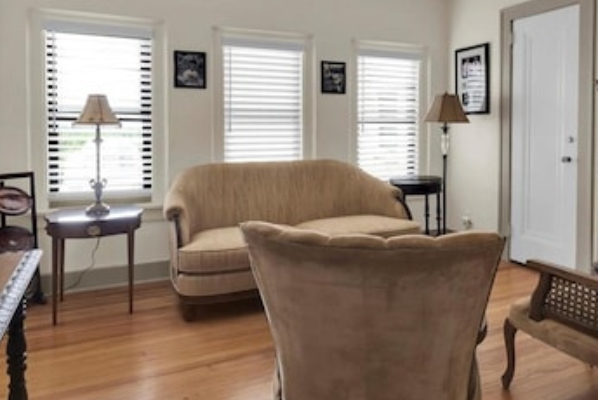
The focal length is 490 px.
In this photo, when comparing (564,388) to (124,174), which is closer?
(564,388)

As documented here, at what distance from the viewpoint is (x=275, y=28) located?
414cm

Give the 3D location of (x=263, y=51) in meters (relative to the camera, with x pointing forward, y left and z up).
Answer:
(4.19, 0.31, 1.33)

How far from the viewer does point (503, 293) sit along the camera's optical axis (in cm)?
367

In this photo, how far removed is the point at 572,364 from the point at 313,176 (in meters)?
2.34

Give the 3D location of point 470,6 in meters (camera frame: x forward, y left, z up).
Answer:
(4.49, -1.70, 1.92)

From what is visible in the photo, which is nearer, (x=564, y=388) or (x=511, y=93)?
(x=564, y=388)

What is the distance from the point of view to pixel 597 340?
1947 mm

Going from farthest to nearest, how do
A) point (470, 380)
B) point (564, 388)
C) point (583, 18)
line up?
point (583, 18) → point (564, 388) → point (470, 380)

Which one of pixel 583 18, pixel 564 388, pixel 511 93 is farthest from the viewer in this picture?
pixel 511 93

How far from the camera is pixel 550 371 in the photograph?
2.52 meters

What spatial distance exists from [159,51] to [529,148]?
3.21 metres

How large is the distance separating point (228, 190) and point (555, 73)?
9.18 feet

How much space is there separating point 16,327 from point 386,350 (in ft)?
4.15

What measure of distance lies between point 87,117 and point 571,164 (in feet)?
11.7

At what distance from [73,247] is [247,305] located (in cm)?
140

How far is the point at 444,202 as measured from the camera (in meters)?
5.03

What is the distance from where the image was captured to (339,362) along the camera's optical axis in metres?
1.43

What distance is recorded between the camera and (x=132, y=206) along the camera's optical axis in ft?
12.6

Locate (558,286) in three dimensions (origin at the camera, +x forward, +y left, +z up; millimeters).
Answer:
(2091, -1127, -361)

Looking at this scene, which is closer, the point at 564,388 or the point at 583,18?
the point at 564,388

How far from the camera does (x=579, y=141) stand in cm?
354

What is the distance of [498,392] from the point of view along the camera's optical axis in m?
2.36
